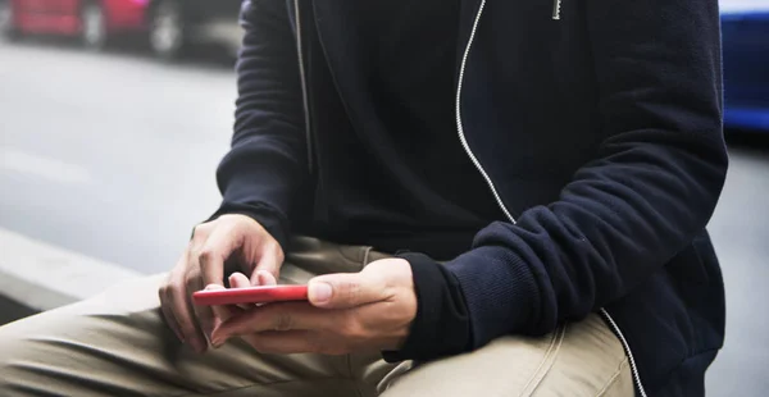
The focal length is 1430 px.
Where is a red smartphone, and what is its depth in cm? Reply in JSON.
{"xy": [250, 295], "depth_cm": 119.3}
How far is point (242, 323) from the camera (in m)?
1.24
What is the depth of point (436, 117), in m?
1.44
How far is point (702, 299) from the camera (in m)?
1.39
